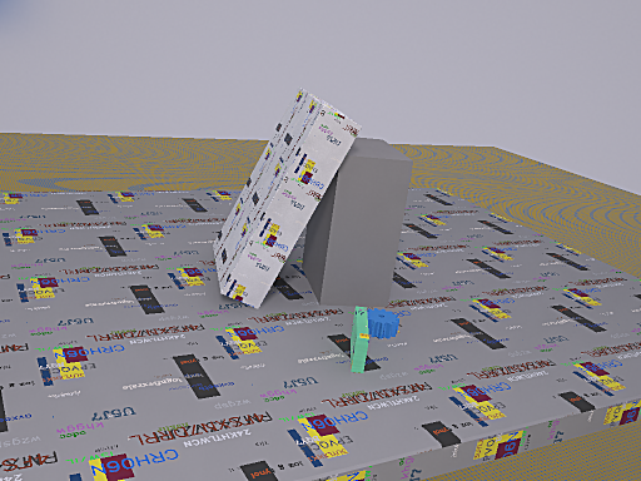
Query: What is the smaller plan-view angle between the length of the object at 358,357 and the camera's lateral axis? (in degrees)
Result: 88°
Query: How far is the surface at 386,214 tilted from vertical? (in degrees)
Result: 0°
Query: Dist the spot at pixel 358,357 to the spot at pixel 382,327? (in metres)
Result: 0.08 metres
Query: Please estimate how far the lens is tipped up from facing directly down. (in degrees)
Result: 71°
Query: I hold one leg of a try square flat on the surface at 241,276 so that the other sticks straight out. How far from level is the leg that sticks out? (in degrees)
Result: 0°
